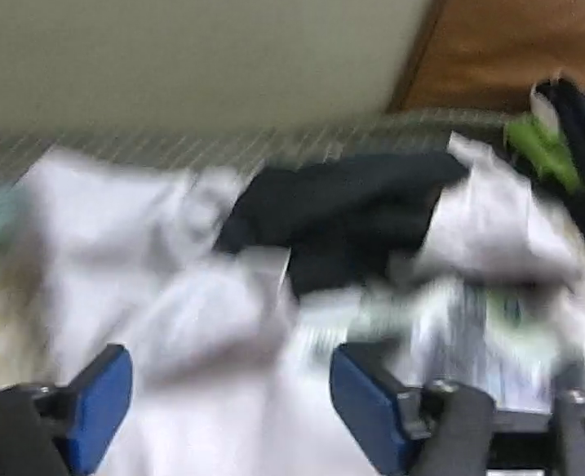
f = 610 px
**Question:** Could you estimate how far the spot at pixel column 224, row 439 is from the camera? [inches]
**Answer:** 10.0in

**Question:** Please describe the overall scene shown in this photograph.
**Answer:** The image is blurred and shows a heap of crumpled fabric items, mostly white, with some black and green among them. A plain pale surface and a brown panel are visible behind the heap. Dark gripper parts with blue pads extend into the view from the bottom.

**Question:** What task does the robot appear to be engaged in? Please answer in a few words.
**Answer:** Handling or sorting clothes

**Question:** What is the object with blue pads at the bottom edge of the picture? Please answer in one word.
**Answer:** Gripper

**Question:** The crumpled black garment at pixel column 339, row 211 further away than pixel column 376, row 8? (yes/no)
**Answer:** no

